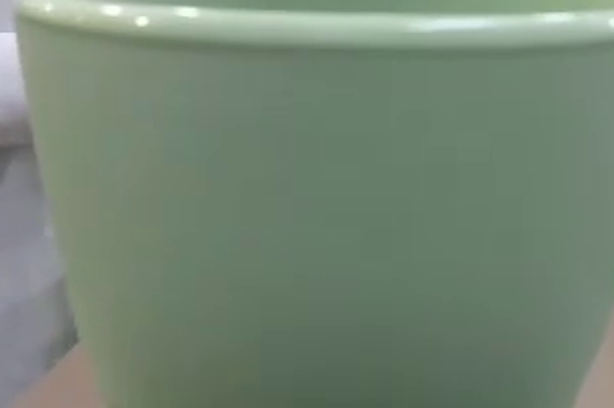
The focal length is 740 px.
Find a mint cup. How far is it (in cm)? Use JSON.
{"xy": [349, 288], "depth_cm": 6.3}
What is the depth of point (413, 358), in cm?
6.7
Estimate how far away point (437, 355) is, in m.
0.068
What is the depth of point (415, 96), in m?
0.056
